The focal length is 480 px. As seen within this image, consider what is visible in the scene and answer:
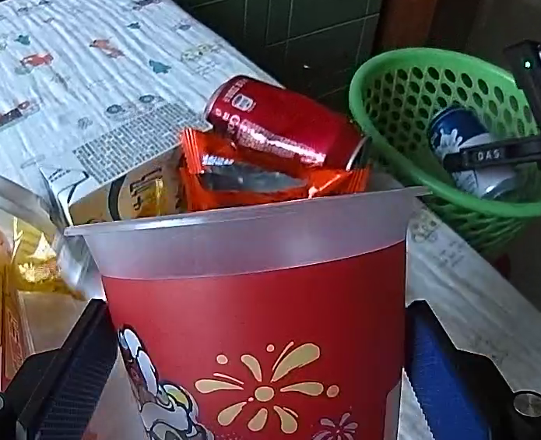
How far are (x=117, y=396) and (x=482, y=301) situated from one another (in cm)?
24.0

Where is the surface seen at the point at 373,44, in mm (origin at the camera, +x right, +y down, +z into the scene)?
(300, -501, 1302)

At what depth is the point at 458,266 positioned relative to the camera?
1.063 feet

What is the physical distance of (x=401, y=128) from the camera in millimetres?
618

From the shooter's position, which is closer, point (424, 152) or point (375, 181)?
point (375, 181)

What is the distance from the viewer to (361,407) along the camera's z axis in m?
0.095

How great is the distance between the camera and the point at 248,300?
0.086 meters

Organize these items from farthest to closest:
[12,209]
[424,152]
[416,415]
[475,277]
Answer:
[424,152] > [475,277] > [416,415] > [12,209]

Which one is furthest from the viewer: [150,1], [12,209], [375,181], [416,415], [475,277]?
[150,1]

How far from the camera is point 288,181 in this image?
257mm

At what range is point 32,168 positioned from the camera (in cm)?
35.1

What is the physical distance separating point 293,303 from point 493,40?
8.739ft

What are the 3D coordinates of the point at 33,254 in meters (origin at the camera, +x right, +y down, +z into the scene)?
(-0.130, 0.021, 0.242)

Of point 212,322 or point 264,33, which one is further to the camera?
point 264,33

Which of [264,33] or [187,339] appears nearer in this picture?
[187,339]

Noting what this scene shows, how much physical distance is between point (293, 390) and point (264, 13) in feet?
3.141

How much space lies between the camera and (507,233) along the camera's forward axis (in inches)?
17.46

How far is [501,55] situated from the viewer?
216.2cm

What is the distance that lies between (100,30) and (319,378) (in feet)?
1.708

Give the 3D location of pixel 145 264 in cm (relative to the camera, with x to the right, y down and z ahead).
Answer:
(-2.4, 0.9, 9.1)

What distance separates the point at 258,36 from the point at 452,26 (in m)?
0.628

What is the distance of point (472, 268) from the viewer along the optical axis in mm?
323

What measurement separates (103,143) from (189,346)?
0.739 feet
